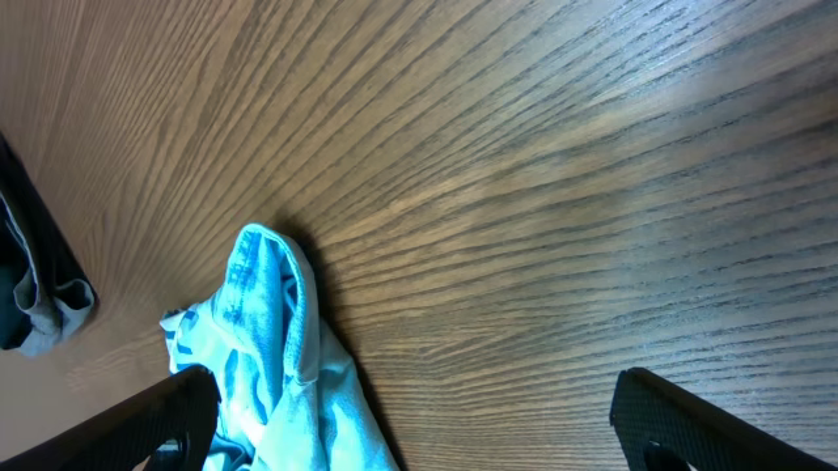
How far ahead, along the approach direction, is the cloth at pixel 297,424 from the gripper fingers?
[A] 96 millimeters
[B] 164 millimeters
[A]
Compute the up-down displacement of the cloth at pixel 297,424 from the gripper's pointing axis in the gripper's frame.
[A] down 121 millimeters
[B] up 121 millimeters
[A]
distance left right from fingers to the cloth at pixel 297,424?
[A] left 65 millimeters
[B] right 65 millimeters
[A]
